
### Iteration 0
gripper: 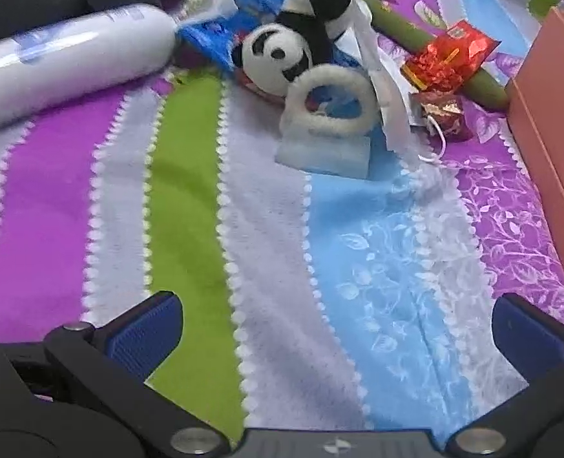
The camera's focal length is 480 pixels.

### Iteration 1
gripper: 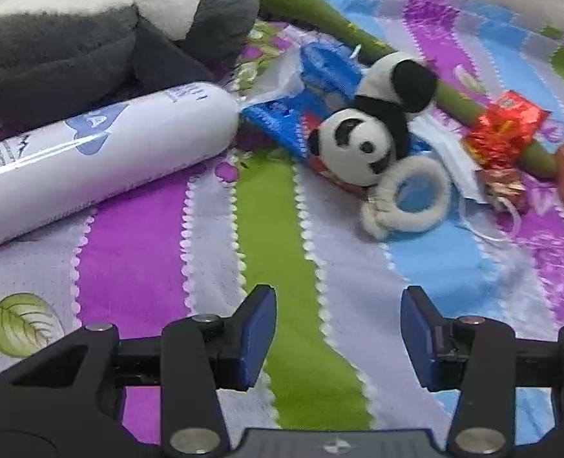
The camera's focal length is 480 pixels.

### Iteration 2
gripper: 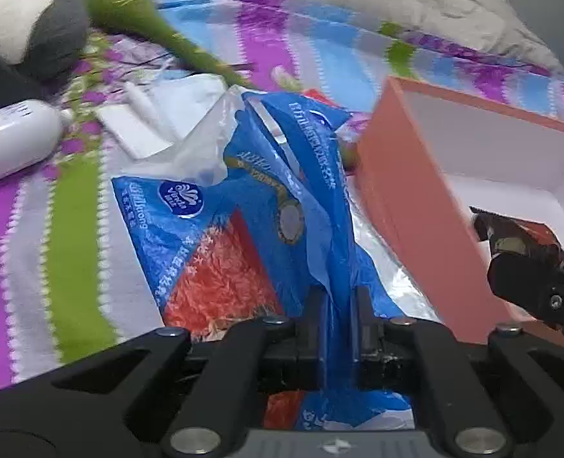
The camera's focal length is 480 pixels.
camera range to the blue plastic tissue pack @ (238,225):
177 mm
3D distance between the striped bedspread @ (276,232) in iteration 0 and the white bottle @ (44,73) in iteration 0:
199 mm
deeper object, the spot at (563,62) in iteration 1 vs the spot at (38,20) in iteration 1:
the spot at (563,62) in iteration 1
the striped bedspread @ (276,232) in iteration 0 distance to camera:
294 mm
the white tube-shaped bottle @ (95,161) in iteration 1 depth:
284 mm
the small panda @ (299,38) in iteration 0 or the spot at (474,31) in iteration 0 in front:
the small panda @ (299,38) in iteration 0
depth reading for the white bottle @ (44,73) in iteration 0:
301 mm
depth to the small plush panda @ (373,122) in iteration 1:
322 mm
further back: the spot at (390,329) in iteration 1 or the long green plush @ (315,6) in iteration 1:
the long green plush @ (315,6) in iteration 1
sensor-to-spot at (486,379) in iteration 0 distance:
252 mm
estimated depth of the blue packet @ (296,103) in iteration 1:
370 mm
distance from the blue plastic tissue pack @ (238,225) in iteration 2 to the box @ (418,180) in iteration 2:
261 mm
